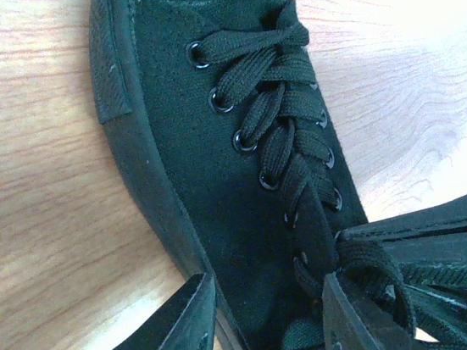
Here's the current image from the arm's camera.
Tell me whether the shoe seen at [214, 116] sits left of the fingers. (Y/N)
Y.
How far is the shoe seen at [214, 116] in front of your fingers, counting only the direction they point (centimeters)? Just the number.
4.0
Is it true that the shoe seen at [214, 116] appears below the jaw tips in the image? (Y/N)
N.
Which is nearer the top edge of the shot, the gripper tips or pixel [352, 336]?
The gripper tips.
